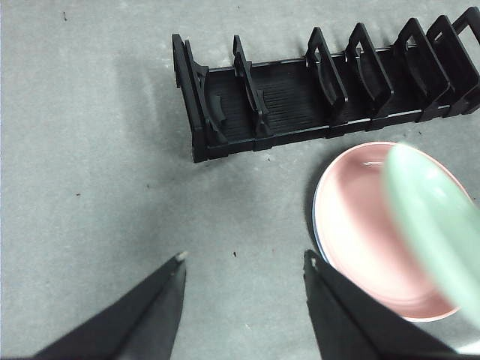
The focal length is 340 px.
hmm, the pink plate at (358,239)... left of my hand or right?
Right.
hmm, the black rack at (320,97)... left of my hand or right?
Right.
Tell me how far into the scene the black rack sits, measured from the camera. (Unit: meters) No need to be exact.
About 0.44 meters.
How much more must the gripper move forward for its fingers to be level with the pink plate (meters)? No need to be exact.
About 0.24 meters.
